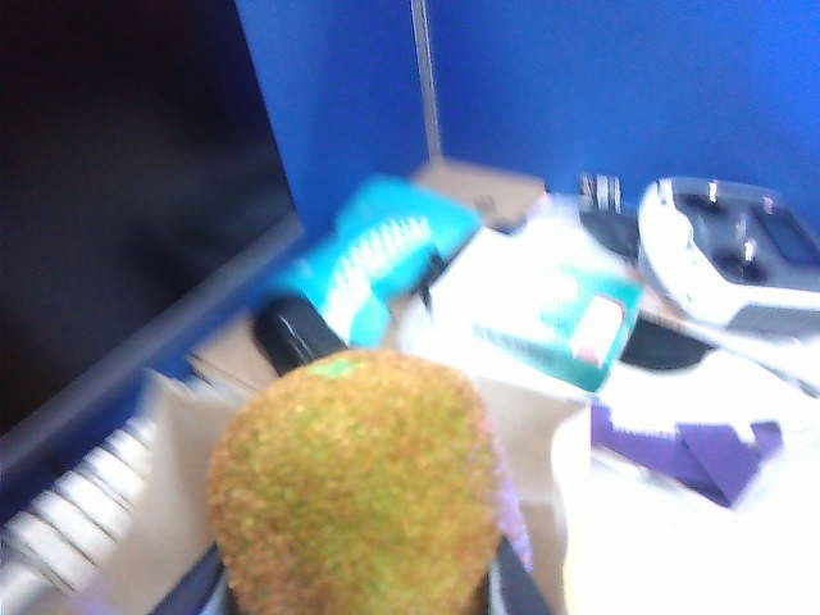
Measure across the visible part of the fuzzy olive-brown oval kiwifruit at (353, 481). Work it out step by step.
True size: about 4.3 cm
Edge pixels: (209, 481), (500, 481)
Size in pixels = 500 - 209 = 291 px
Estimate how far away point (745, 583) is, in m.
0.39
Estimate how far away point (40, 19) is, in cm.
27.1
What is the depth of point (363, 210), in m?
0.67
